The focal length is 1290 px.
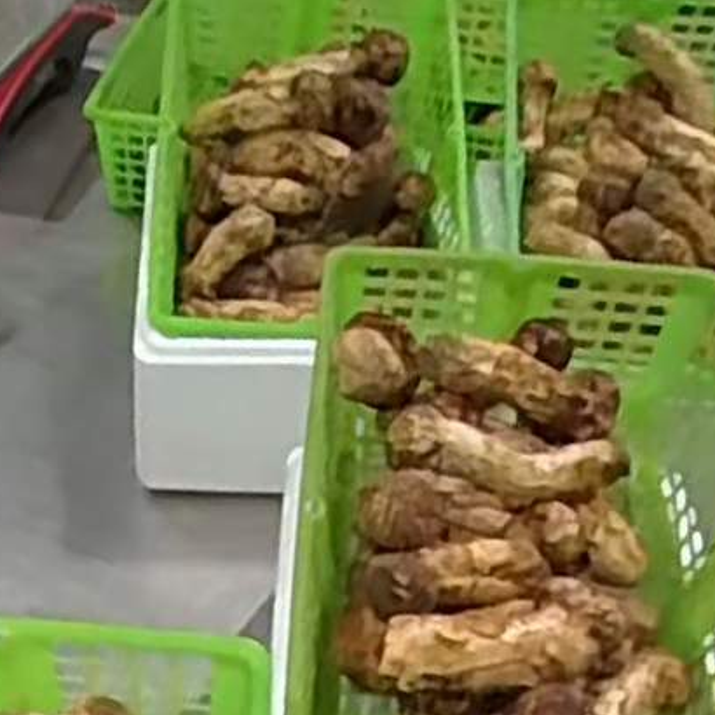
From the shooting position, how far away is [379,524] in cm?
62.0

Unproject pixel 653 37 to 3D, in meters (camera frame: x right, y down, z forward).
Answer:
(0.201, -0.221, 0.970)

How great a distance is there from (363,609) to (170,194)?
407 millimetres

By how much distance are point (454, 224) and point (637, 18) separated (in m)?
0.194

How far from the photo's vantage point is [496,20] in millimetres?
1056

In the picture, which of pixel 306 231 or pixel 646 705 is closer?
pixel 646 705

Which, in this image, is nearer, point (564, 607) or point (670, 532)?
point (564, 607)

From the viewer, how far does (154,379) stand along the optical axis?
0.883m

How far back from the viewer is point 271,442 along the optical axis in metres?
0.916

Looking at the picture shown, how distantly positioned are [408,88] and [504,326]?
1.207 feet

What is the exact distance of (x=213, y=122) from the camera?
921 mm

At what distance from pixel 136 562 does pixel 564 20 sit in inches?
19.20

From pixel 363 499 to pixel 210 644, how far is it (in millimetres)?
156

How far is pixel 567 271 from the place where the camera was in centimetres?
71.5

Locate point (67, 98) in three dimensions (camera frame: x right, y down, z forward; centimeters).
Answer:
(-28.5, -25.5, 126.7)

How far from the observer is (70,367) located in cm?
98.9

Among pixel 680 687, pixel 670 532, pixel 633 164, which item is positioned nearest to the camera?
pixel 680 687

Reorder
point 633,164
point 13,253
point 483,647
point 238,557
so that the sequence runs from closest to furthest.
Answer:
point 483,647
point 238,557
point 633,164
point 13,253

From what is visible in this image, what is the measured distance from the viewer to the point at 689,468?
2.520 ft

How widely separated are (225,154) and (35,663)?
51.1 centimetres

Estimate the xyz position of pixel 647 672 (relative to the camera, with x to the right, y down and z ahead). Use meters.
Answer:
(0.132, 0.146, 0.614)

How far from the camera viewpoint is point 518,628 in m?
0.586

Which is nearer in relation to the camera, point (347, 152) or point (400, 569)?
point (400, 569)
